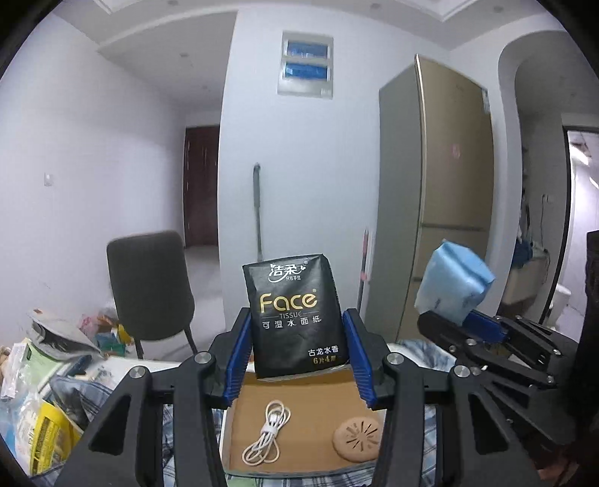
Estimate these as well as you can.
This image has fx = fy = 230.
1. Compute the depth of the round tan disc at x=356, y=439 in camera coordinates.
It's 23.5 cm away.
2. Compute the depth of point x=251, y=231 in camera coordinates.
It's 132.4 cm away.
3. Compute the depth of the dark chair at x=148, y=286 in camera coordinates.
It's 82.8 cm away.
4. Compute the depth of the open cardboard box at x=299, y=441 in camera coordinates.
It's 24.6 cm away.
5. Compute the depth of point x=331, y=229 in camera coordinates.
It's 137.8 cm away.
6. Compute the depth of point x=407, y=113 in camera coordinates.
It's 91.2 cm away.
